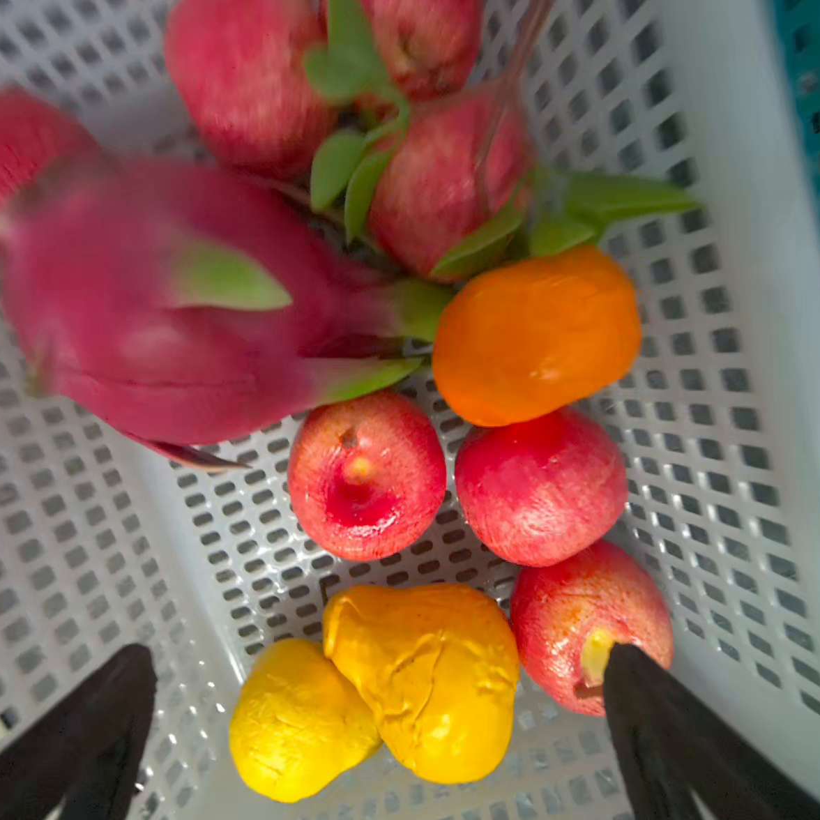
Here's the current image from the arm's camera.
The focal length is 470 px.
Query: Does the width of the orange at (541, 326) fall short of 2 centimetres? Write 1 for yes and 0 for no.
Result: 0
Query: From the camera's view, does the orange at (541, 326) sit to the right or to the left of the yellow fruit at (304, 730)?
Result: right
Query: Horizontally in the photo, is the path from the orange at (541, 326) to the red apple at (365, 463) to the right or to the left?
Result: left
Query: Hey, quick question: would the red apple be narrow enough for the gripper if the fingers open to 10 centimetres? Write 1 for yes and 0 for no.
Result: 1
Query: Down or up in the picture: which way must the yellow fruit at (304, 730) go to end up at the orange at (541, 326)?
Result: up
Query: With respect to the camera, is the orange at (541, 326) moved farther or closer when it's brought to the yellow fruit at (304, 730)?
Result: farther
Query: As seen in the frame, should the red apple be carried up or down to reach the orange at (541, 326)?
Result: up
